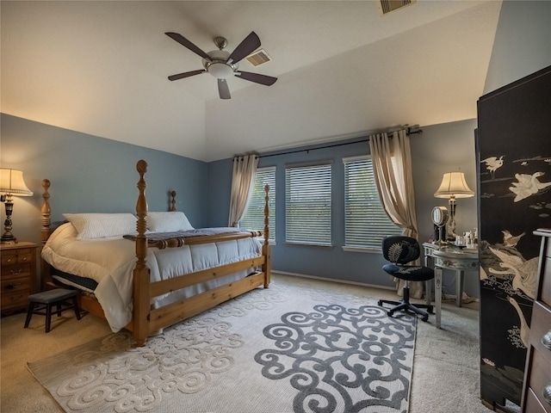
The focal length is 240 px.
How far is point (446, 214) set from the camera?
265 centimetres

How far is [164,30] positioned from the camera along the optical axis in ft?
8.26

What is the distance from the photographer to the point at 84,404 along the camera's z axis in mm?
1398

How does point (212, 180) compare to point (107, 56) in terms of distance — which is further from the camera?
point (212, 180)

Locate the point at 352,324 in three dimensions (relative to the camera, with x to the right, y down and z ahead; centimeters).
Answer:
(78, 121, 243)

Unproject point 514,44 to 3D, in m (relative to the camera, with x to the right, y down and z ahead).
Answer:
(1.81, -1.23, 1.81)

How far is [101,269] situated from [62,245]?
1.10 m

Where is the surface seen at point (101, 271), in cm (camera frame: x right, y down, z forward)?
(-159, 59, 217)

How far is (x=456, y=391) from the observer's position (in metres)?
1.53

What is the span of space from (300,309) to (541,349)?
2.16 metres

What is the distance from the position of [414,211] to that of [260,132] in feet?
9.32

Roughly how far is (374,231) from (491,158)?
244cm

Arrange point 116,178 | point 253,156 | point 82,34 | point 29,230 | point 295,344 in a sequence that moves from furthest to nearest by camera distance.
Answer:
point 253,156 → point 116,178 → point 29,230 → point 82,34 → point 295,344

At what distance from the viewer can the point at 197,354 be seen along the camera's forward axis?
1.92 metres

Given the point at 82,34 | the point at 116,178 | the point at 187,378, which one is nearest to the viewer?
the point at 187,378

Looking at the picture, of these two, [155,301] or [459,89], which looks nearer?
[155,301]

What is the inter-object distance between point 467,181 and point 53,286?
5.42 m

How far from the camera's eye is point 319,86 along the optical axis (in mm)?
3332

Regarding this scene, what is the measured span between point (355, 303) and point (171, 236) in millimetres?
2362

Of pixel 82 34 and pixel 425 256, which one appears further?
pixel 425 256

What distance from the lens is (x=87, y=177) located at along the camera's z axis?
11.9 ft

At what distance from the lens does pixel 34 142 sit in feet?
10.3

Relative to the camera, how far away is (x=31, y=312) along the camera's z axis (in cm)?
236
